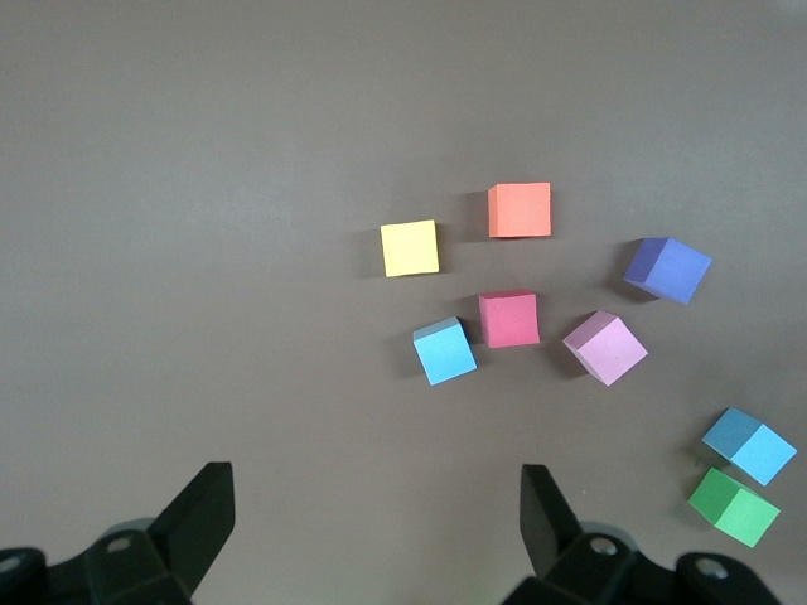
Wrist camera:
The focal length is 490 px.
Going straight to the pale pink block at pixel (603, 343) from the light blue block at pixel (738, 435), does the wrist move toward the image's left or right side?
left
If the image were flipped vertically, which would be further left, the pale pink block at pixel (603, 343) or the green block at pixel (733, 507)?
the pale pink block
Which edge of the photo, left or right, is the green block at pixel (733, 507) nearer to?
right
